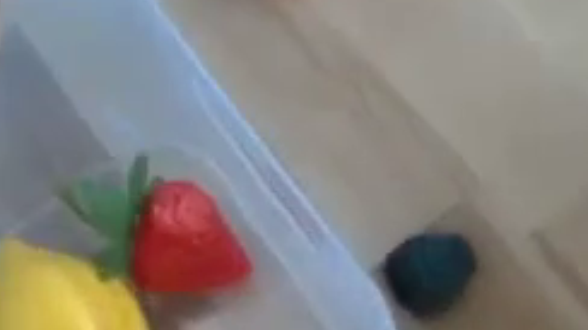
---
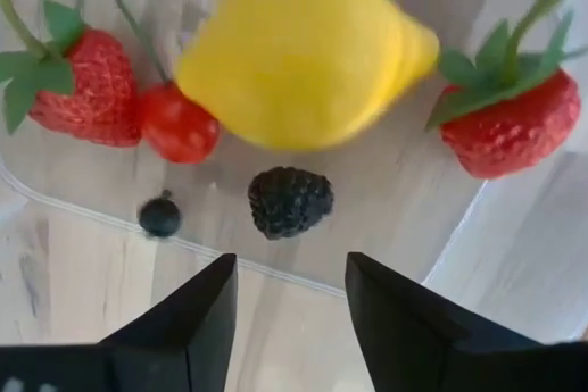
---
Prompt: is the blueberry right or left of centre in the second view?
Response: left

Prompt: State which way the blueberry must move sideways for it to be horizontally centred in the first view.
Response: left

